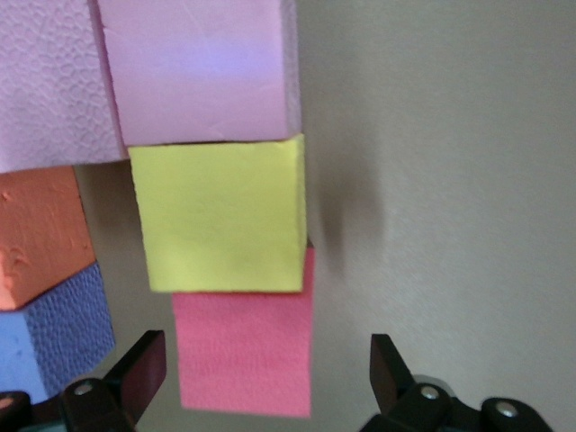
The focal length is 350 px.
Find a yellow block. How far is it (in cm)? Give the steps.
Position in the image: (220, 217)
Edges: (216, 144), (227, 291)
Apparent span = √((227 - 216)² + (291 - 144)²) = 147 px
True span ≈ 5.8 cm
Distance = focal length × true span / apparent span = 350 × 5.8 / 147 = 13.8 cm
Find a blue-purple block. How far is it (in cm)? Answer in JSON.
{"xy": [58, 328], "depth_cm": 17.8}
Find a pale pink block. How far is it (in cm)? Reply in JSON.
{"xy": [202, 73], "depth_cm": 11.6}
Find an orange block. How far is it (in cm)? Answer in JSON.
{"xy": [40, 234], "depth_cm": 17.1}
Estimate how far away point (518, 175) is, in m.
0.17
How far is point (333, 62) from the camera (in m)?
0.17
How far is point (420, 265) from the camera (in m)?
0.19
